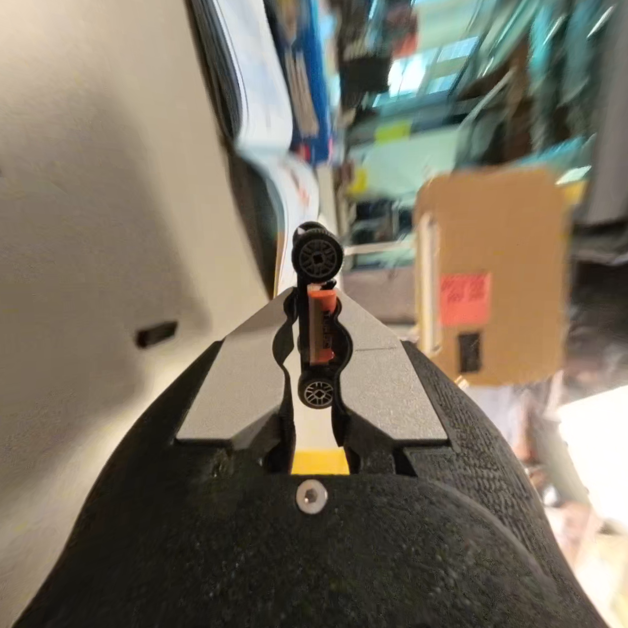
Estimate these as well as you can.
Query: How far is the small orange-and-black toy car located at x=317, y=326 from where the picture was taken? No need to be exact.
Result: 4 inches.
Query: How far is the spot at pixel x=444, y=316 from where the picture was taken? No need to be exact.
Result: 16 inches.
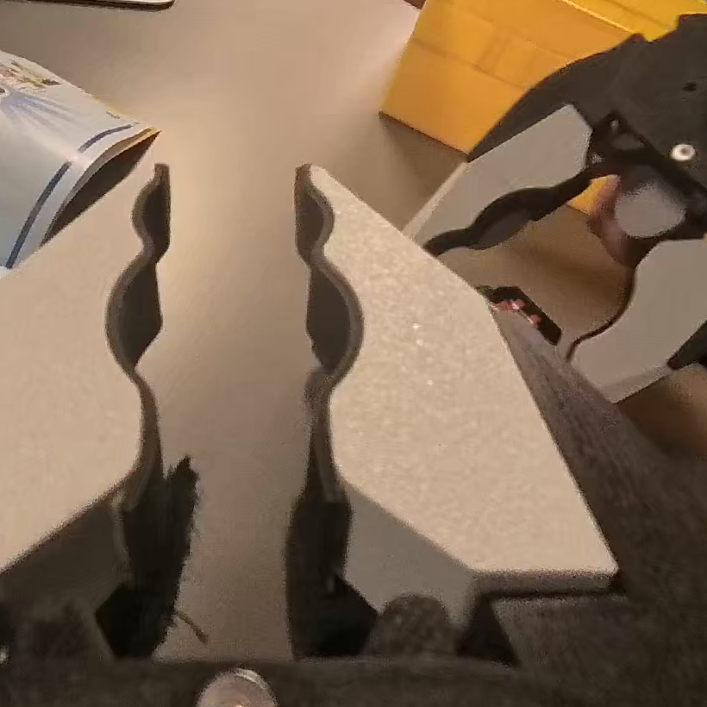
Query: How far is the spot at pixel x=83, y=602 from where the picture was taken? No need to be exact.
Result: 3 inches.
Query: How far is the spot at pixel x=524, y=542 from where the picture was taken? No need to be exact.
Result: 3 inches.
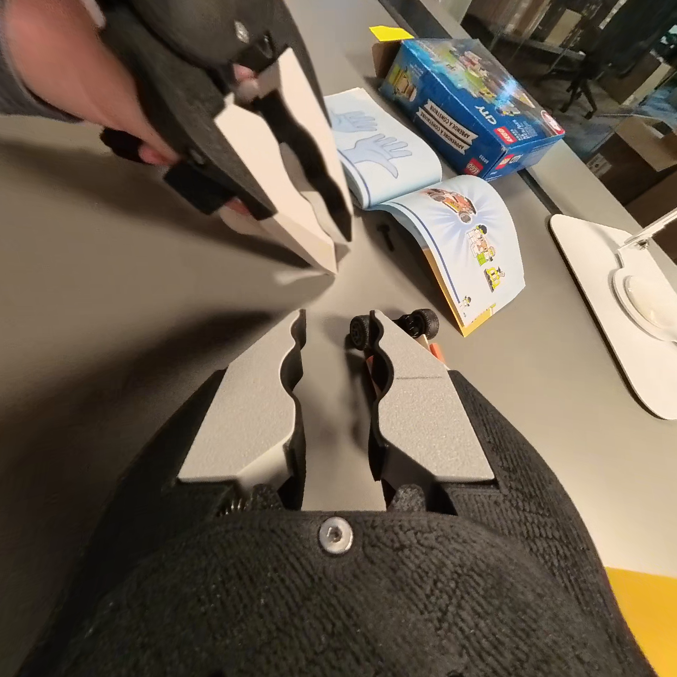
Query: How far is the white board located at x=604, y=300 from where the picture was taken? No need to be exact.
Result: 11 inches.
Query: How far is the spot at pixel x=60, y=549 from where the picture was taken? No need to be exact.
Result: 4 inches.
